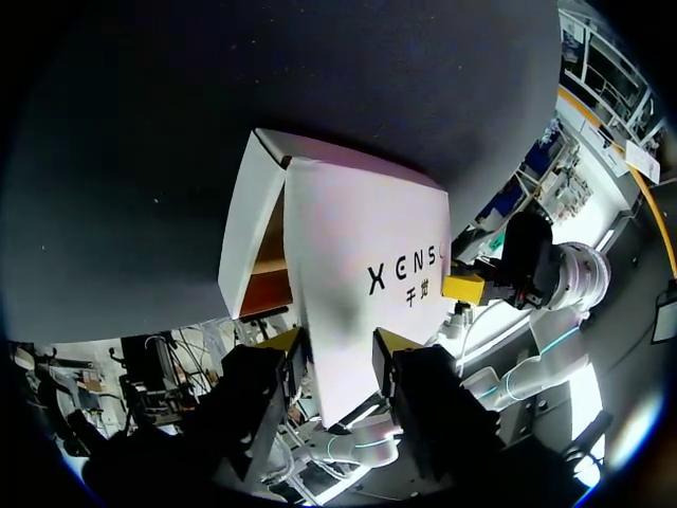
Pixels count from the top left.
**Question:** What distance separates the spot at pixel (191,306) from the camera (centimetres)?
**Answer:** It's about 19 cm away.

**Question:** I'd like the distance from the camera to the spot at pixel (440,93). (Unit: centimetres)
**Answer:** I'd estimate 14 cm.

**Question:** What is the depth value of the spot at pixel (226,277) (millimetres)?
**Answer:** Around 157 mm.

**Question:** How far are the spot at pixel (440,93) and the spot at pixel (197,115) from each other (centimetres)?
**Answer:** About 18 cm apart.

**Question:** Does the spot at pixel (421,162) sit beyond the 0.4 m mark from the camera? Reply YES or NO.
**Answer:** NO.

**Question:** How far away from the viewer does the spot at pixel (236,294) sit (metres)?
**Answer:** The camera is 0.15 m from the spot at pixel (236,294).

